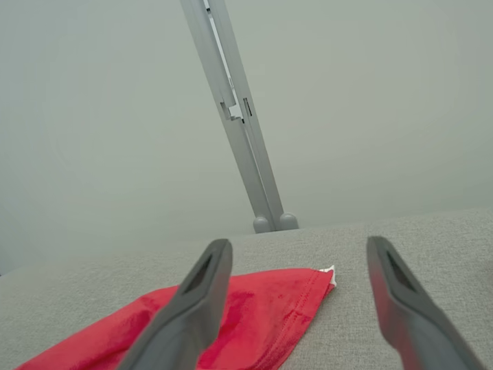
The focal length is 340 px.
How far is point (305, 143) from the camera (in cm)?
67.9
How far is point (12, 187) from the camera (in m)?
0.916
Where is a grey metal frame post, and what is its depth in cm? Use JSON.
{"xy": [273, 219], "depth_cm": 79.4}
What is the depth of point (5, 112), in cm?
79.3
